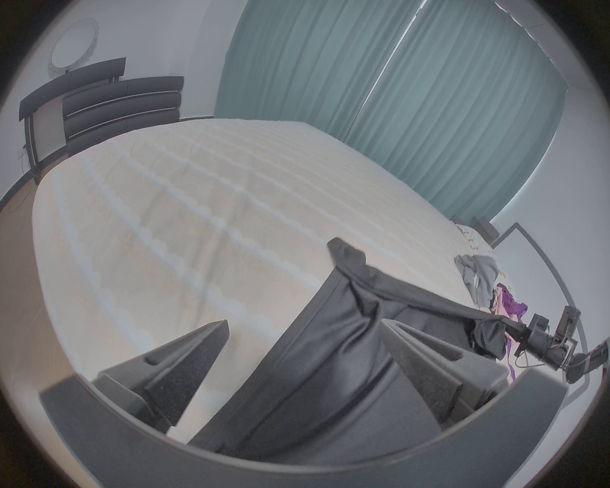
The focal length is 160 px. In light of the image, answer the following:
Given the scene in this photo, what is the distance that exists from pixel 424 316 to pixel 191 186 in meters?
0.433

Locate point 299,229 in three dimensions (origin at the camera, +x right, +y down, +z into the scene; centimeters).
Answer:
(-0.7, -2.2, 24.9)

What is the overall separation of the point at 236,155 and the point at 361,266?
34.8cm

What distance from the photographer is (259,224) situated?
8.78 inches

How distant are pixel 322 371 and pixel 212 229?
19.8 cm

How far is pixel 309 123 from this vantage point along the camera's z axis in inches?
52.49

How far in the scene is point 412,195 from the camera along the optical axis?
0.879 m

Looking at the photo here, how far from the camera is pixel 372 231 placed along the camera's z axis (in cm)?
33.6

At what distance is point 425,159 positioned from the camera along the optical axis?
1131mm

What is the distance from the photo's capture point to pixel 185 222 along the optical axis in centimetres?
17.6

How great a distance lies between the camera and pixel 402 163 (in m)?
1.240

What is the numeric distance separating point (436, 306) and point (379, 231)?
194 mm

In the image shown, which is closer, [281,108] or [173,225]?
[173,225]

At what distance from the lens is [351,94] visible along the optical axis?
41.52 inches

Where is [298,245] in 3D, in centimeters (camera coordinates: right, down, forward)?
(-0.8, 0.2, 22.8)

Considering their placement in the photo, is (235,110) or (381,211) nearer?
(381,211)

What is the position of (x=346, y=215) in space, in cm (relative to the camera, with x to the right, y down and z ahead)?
(8.7, -6.0, 33.5)

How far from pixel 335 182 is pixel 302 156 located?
0.145 m

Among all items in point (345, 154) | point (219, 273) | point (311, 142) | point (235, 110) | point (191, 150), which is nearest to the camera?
point (219, 273)

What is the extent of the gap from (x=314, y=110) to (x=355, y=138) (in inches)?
17.96

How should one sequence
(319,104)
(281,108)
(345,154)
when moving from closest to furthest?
(345,154)
(319,104)
(281,108)

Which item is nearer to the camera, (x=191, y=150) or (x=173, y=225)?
(x=173, y=225)

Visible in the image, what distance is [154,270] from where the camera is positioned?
0.421 ft
